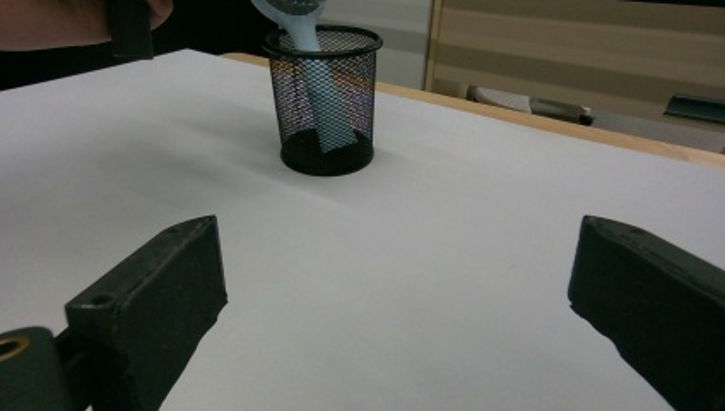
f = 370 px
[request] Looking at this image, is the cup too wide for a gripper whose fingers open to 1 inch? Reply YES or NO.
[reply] YES
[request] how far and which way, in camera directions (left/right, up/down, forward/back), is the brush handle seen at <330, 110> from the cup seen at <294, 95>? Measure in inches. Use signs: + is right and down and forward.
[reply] [+1.0, +0.4, +0.2]
